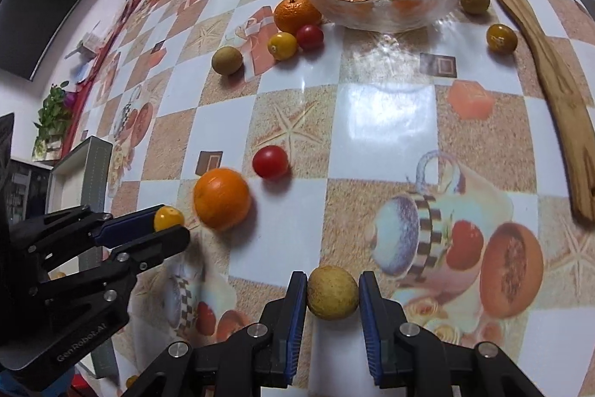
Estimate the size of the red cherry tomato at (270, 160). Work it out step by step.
True size ~ 1.9 cm
Edges: (270, 145), (270, 178)
Apparent size = 178 - 145 = 33 px
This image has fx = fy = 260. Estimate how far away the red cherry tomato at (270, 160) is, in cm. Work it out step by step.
Distance = focal length * true size / apparent size = 260 * 1.9 / 33 = 15.0 cm
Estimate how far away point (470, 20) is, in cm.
14.0
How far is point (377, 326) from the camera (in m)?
0.076
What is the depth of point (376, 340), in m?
0.072
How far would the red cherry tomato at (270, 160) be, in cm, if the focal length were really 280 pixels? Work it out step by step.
Distance = focal length * true size / apparent size = 280 * 1.9 / 33 = 16.1 cm
